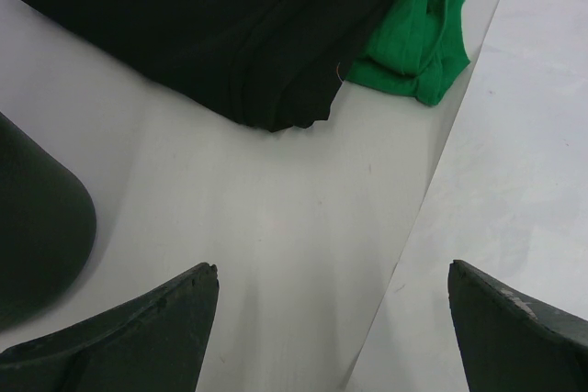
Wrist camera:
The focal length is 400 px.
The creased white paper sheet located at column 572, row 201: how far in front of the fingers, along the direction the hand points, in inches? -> 2.8 in.
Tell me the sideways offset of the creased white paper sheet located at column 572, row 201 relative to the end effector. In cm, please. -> 13.8 cm to the right.
